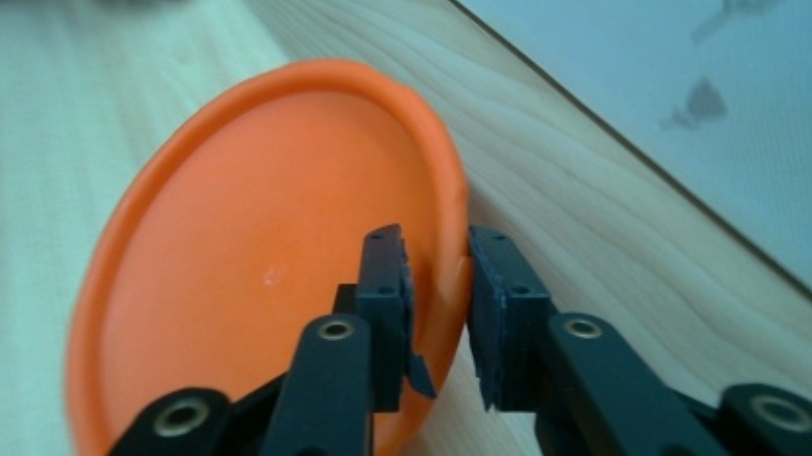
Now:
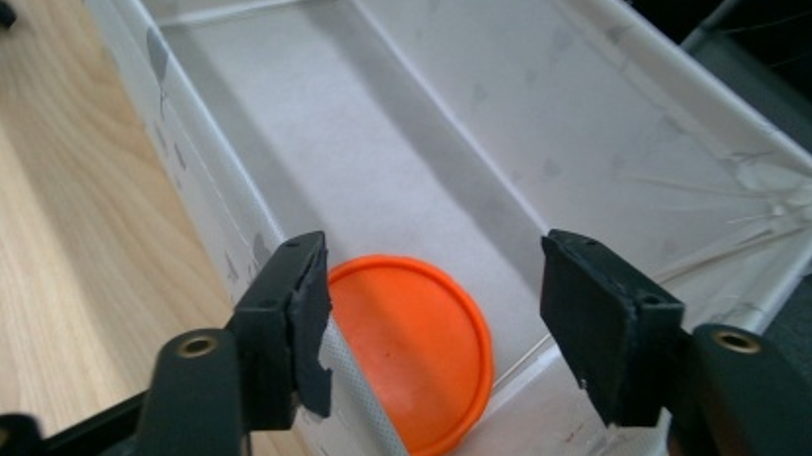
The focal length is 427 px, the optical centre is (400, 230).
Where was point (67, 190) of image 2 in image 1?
[327, 50]
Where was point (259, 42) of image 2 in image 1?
out of view
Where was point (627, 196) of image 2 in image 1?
out of view
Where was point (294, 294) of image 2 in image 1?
on the gripper
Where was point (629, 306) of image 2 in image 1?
on the gripper
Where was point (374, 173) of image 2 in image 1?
out of view
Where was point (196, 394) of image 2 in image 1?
on the gripper
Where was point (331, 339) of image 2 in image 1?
moved
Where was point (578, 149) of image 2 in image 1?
out of view
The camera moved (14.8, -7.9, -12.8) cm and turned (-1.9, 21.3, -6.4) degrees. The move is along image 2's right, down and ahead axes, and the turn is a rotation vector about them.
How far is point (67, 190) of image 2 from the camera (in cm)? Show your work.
Same point in image 1: (327, 50)
Lens distortion: small
With the camera's turn undone = (327, 50) rotated by (1.9, -21.3, 6.4) degrees = (168, -12)
Parallax in y = -12 − 190 = -202 px
Pixels from centre = -12 − 230 = -242 px
Depth = (focal length × move down − pixels from centre × move ahead) ÷ parallax = (427 × (-7.9) − (-242) × (-12.8)) ÷ (-202) = (-3373.3 − 3097.6) ÷ (-202) = -6470.9 ÷ (-202) = 32.0 cm
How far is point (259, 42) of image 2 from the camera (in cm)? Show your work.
Same point in image 1: out of view, so can't triangulate
Depth by eye ≈ 43.6 cm
